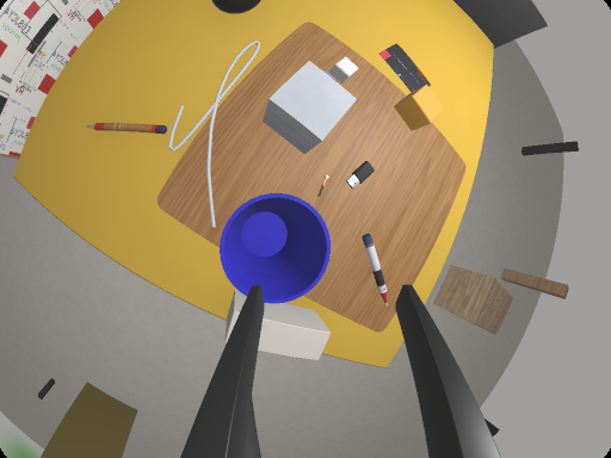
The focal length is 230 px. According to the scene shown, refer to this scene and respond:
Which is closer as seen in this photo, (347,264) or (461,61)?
(347,264)

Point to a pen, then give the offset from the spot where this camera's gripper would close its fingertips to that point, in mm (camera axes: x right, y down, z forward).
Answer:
(375, 266), offset (74, 19, 185)

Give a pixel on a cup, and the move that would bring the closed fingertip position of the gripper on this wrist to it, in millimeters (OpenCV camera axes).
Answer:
[275,247], offset (-42, -7, 157)

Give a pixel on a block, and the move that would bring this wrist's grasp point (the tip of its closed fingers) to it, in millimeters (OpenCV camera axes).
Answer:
(284, 329), offset (-30, 67, 114)

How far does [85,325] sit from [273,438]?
158.4cm

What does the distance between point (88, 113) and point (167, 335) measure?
1263 mm

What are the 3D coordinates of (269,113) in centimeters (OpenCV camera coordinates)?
(-3.5, -10.9, 20.2)

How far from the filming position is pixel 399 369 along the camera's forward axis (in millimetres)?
1525

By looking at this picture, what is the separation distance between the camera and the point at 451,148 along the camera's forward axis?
0.997ft

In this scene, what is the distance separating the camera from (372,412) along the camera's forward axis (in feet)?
5.015

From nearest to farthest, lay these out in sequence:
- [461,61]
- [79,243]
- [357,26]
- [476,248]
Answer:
[357,26] < [461,61] < [79,243] < [476,248]

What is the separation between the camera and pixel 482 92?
325mm

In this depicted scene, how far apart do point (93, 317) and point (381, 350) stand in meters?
1.548

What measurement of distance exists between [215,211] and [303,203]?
116 millimetres

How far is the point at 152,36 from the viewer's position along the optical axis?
177mm

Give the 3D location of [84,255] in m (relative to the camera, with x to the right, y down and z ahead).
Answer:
(-1.236, 0.150, 0.886)

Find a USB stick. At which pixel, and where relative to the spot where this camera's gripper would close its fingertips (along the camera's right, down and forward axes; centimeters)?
(360, 174), offset (5.2, -8.7, 16.9)

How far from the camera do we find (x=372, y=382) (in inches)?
57.78

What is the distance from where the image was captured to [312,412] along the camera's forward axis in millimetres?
1360

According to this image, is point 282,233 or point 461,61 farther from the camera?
point 461,61

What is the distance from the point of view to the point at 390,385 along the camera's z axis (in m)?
1.530

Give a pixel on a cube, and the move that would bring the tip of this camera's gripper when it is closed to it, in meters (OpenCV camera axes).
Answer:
(307, 107), offset (-0.009, -0.130, 0.097)
